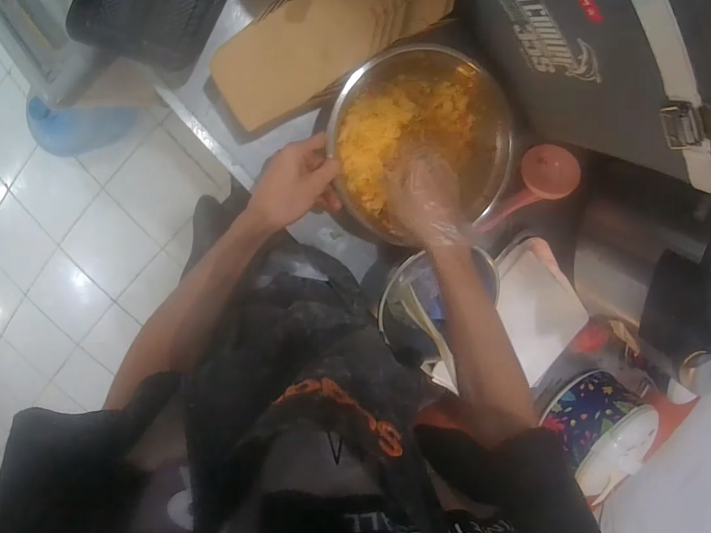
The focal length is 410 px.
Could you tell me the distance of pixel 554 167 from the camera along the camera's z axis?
0.587 meters

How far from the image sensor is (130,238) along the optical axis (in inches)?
48.77

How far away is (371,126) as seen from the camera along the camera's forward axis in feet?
1.600

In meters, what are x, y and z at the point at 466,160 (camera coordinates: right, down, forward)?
(0.162, -0.152, 0.558)

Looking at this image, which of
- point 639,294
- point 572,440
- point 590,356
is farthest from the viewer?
point 590,356

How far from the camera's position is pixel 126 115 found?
0.954m

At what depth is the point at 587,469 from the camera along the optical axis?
0.658 m

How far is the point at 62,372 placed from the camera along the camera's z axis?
1.268 metres

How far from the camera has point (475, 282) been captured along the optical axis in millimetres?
421

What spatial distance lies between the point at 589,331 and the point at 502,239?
13.31 inches

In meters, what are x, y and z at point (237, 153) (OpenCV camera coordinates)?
(-0.150, -0.141, 0.482)

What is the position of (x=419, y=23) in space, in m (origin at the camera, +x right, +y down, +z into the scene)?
(0.069, -0.260, 0.375)

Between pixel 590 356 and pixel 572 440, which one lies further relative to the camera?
pixel 590 356

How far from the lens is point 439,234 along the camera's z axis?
1.413 feet

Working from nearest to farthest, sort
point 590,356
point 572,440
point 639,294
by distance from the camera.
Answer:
1. point 639,294
2. point 572,440
3. point 590,356

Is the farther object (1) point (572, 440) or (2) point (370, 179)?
(1) point (572, 440)

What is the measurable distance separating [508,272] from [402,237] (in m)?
0.282

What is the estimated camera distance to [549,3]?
299 mm

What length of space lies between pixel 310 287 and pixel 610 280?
18.43 inches

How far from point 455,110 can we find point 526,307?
382 millimetres

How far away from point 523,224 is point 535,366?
0.311 meters

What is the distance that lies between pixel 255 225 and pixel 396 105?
0.240m
